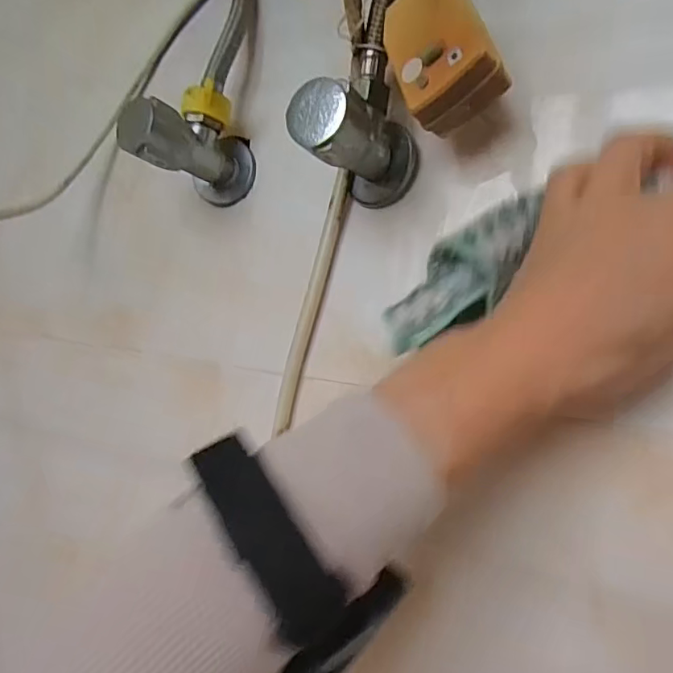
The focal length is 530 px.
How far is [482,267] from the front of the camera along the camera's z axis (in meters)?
0.230

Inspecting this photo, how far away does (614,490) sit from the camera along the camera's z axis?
23.9 cm

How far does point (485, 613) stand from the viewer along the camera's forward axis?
0.854ft

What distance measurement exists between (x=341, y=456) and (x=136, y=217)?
0.321m

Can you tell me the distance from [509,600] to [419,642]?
0.175ft

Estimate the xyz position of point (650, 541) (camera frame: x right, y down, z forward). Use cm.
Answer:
(13.6, 8.9, 23.1)

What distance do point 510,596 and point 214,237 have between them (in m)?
0.296

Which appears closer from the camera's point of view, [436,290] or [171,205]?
[436,290]

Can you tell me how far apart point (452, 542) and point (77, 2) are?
0.629 metres

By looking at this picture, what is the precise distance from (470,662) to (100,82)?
609 millimetres

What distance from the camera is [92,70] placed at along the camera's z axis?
55.5 cm

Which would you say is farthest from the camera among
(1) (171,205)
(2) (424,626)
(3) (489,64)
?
(1) (171,205)

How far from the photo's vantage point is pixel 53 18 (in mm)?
543

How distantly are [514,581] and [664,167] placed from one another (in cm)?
19.7

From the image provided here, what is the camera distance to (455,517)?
266mm

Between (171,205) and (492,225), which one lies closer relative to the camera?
(492,225)

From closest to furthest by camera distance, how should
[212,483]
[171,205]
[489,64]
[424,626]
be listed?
[212,483] → [489,64] → [424,626] → [171,205]

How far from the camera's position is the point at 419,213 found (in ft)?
0.988

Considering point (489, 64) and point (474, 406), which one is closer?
point (474, 406)

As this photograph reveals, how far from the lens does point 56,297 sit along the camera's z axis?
44.8 cm

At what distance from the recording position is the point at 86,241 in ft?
1.452

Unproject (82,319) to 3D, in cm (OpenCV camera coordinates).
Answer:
(-21.2, -1.4, 44.5)

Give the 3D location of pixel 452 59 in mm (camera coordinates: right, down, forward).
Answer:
(51, -123, 237)
